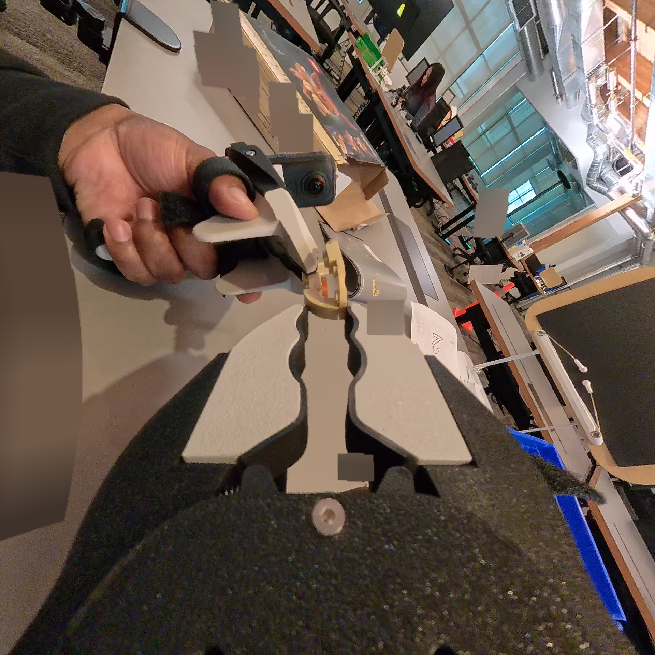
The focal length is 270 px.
farther from lens, the surface at column 524, row 390 or the surface at column 358, row 118 = the surface at column 358, row 118
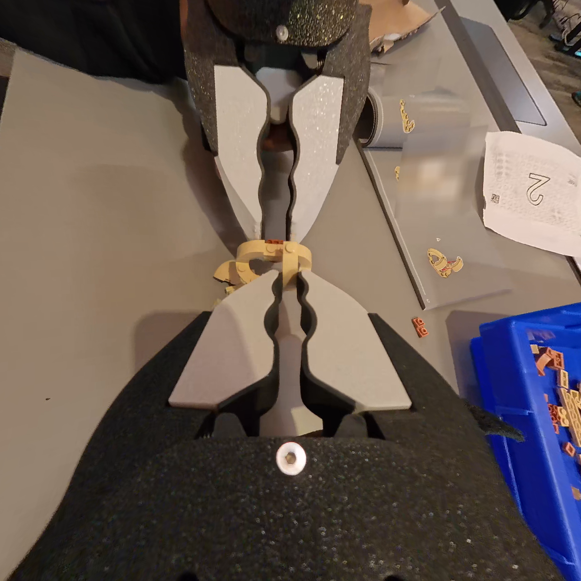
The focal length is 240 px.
farther from lens, the surface at column 462, row 383 or the surface at column 221, row 19 = the surface at column 462, row 383
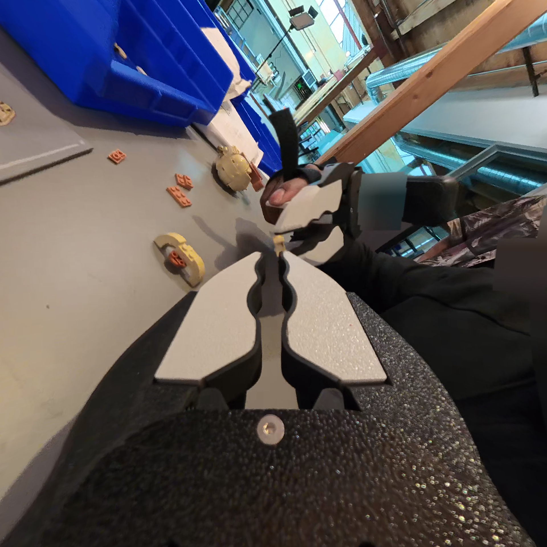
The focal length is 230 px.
farther from lens, the surface at column 459, row 199 or the surface at column 403, row 138 = the surface at column 403, row 138
